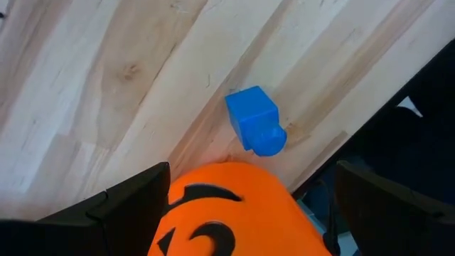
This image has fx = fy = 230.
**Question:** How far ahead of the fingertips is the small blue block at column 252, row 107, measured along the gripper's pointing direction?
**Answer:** Roughly 0.07 meters

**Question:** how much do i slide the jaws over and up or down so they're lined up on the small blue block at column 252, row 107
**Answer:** Right 0.01 meters, up 0.01 meters

